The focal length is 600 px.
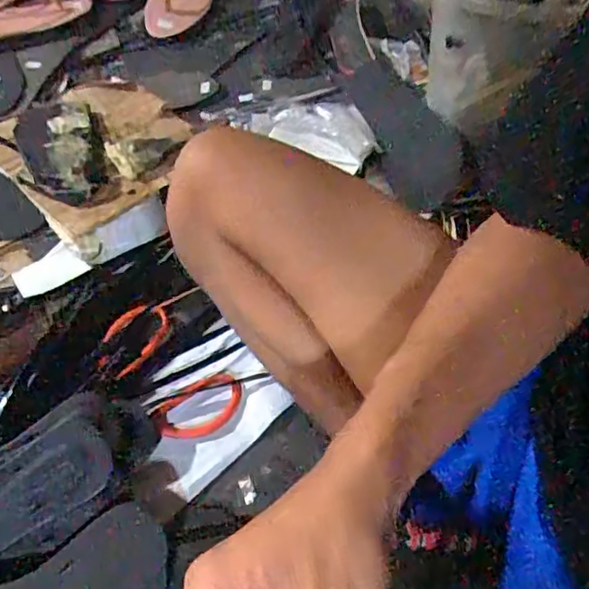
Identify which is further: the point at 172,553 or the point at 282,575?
the point at 172,553

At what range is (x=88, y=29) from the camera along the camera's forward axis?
37.28 inches

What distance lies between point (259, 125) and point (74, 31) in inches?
15.54

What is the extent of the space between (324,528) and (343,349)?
0.189m

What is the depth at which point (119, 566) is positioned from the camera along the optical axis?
0.509 metres

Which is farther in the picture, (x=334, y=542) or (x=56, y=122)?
(x=56, y=122)

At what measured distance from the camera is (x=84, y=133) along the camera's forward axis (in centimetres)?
65.3

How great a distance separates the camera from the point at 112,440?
1.833 feet

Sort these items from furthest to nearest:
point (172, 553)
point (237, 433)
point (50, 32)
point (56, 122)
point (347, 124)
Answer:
point (50, 32) → point (347, 124) → point (56, 122) → point (237, 433) → point (172, 553)

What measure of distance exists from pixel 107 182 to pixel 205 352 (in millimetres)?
208

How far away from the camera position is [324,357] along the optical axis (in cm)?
43.4

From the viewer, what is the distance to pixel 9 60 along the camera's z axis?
2.849 feet

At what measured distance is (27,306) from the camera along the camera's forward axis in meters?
0.626

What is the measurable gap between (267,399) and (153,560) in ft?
0.594

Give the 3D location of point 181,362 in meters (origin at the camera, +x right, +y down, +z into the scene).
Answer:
(-0.119, 0.071, 0.610)

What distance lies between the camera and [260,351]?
468 mm

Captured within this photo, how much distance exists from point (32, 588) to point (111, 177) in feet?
1.309

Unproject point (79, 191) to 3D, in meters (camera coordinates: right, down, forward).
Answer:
(-0.226, -0.106, 0.613)

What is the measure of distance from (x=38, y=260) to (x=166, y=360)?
206 millimetres

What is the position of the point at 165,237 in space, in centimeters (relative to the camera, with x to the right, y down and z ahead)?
(-14.7, -6.4, 66.9)

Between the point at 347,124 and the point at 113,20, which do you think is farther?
the point at 113,20

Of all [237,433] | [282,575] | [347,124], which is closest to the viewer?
[282,575]

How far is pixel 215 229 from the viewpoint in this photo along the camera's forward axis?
0.432 m
